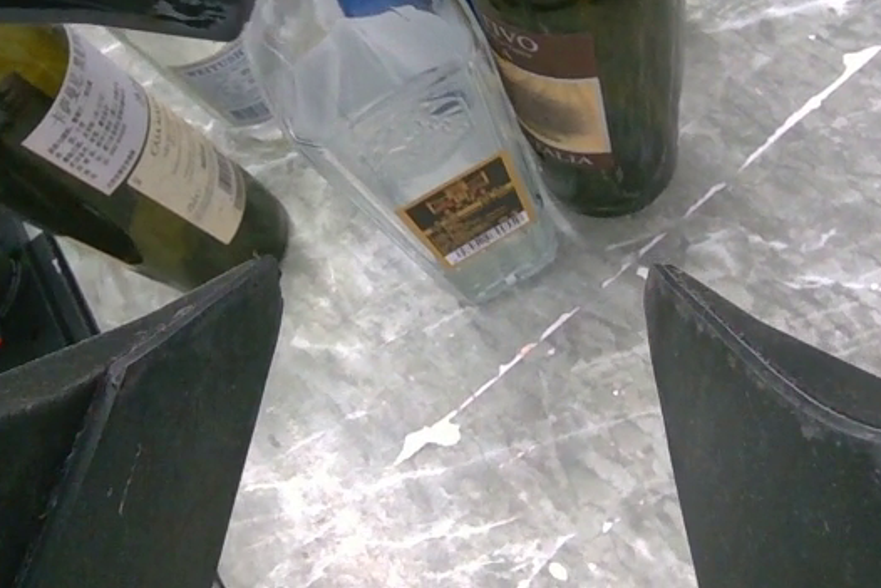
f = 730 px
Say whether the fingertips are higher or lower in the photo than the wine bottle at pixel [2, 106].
lower
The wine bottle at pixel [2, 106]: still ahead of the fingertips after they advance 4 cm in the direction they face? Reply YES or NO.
YES
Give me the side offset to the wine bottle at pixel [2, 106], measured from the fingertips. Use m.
left 0.161 m
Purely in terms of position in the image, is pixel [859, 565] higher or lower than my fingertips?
lower
